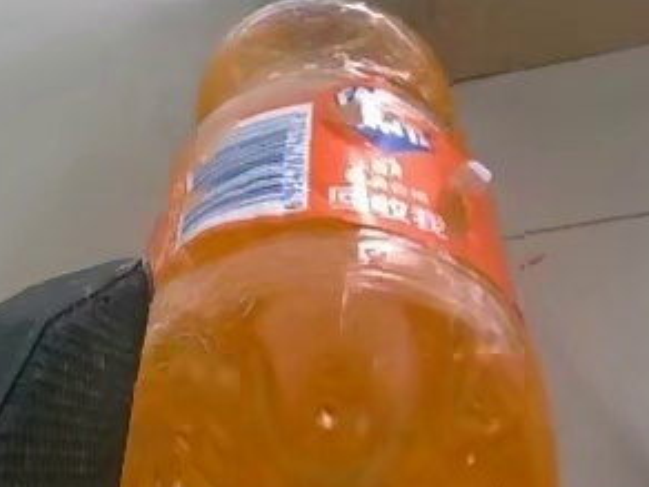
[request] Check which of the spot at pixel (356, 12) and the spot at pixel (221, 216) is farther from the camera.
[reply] The spot at pixel (356, 12)
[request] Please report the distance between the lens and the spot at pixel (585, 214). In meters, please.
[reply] Around 0.223 m
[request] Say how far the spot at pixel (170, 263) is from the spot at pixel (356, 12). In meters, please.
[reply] Around 0.107 m
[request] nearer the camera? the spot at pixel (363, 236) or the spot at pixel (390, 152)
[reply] The spot at pixel (363, 236)
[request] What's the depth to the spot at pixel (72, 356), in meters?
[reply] Around 0.079 m
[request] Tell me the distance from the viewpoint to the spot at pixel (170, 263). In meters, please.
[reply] Around 0.129 m
